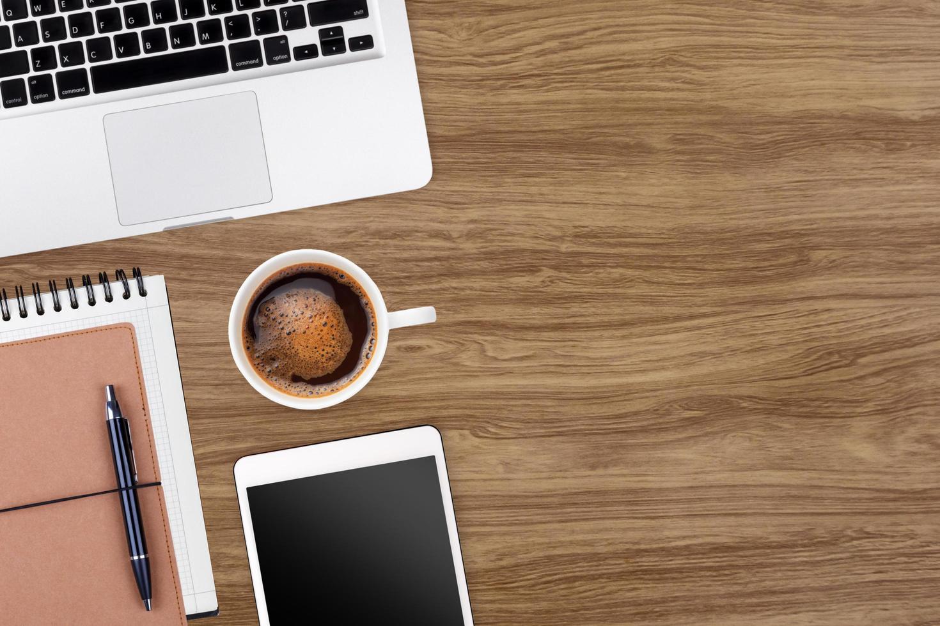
At what distance from the camera does the spot at (779, 166) appear?
About 70.6 cm.
What's the depth of the keyboard key at (159, 69) in this frame?
About 67.5 cm.
Would the spot at (515, 361) be more than 50 cm from the camera in this shot?
Yes.
How far is the laptop trackpad from where the picture was taken?
About 67.9 cm.
